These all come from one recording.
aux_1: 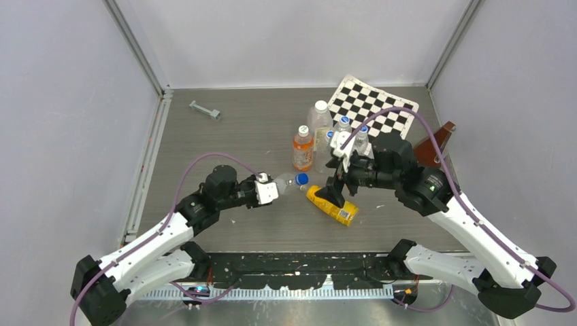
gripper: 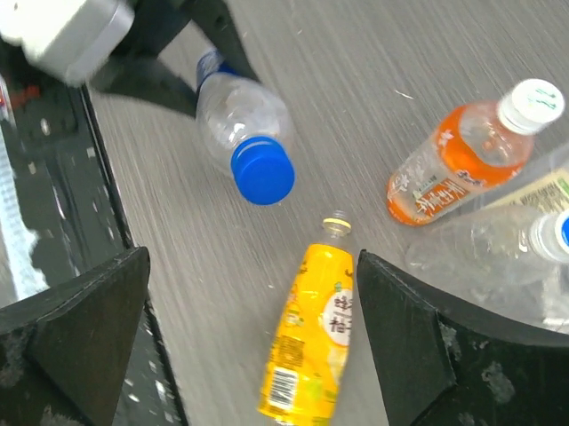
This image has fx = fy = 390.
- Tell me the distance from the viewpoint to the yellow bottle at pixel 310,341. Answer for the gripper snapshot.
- 35.9 centimeters
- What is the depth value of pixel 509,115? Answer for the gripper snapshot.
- 25.1 centimeters
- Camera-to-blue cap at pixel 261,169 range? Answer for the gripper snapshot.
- 18.8 centimeters
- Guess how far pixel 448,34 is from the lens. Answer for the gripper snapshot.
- 52.3 centimeters
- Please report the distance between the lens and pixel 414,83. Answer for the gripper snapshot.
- 50.1 centimeters
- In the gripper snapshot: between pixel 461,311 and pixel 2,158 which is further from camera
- pixel 2,158
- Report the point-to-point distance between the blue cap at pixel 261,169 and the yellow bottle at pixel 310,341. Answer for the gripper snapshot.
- 22.4 centimeters
